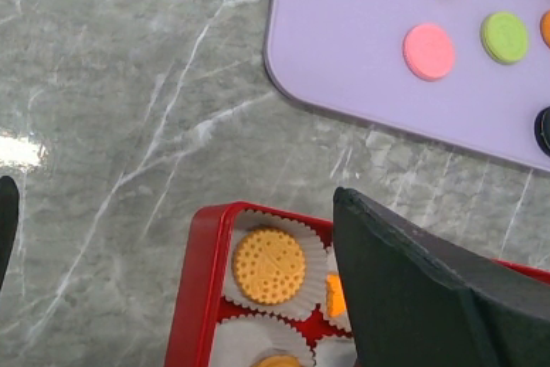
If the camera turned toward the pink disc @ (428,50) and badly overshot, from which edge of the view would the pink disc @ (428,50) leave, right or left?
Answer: Left
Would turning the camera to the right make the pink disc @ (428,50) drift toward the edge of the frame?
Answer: No
